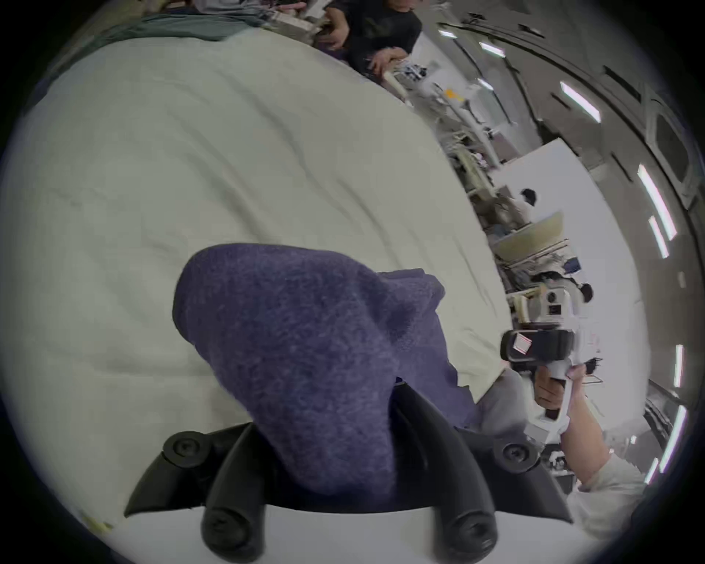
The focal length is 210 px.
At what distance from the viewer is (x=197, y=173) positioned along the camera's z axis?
14.4 cm

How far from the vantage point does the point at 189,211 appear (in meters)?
0.136
